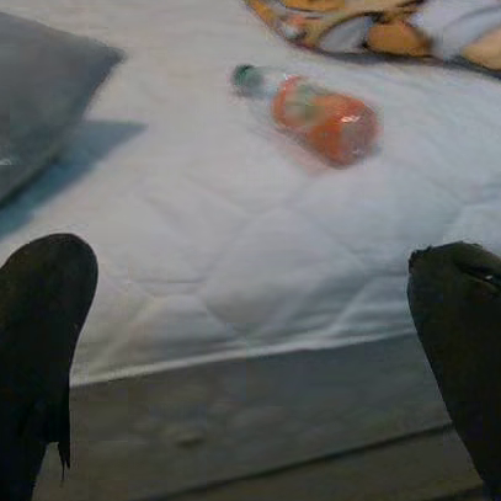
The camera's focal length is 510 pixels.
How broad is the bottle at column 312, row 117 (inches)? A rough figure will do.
It's about 2 inches across.
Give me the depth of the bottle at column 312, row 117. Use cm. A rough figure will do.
Close to 48 centimetres.
